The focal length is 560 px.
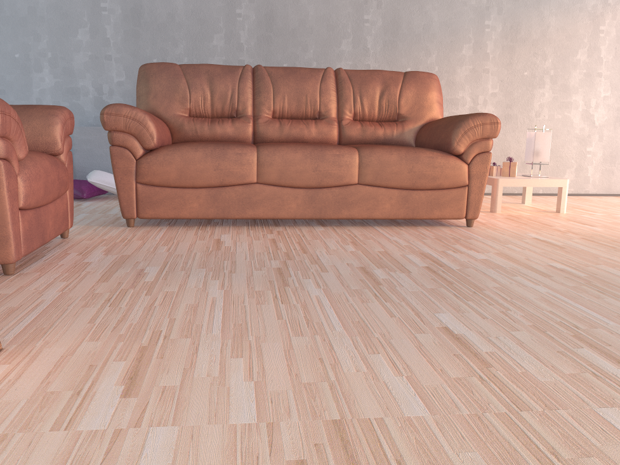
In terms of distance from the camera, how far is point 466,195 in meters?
3.22

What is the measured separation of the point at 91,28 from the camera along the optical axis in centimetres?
441

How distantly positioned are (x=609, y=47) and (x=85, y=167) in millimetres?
4584

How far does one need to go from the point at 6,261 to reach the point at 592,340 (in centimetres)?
188

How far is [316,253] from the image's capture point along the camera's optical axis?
248 cm

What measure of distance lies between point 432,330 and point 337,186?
168 centimetres

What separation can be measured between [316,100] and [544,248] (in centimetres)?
174

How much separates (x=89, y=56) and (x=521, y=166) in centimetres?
379

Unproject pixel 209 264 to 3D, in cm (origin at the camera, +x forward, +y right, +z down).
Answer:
(223, -40, 13)

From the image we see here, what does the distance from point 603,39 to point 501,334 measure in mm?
4463

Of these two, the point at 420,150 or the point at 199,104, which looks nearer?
the point at 420,150

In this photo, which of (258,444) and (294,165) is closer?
(258,444)

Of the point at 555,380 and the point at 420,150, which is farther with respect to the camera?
the point at 420,150

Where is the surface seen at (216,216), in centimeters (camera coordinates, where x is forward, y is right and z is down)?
(306, -51, -9)

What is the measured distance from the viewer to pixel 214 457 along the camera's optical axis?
0.92 m

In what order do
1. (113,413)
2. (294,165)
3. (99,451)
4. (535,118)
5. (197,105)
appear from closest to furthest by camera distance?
(99,451) → (113,413) → (294,165) → (197,105) → (535,118)

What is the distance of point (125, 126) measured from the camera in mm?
2905

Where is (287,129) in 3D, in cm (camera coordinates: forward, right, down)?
(360, -14, -66)

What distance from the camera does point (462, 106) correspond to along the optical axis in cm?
490

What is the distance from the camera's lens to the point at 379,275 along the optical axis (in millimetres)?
2128

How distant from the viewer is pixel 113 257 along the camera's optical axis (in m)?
2.31

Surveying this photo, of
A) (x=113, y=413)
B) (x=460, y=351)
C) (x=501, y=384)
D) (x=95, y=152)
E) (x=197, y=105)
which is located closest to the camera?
(x=113, y=413)

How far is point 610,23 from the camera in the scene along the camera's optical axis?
4.94 m
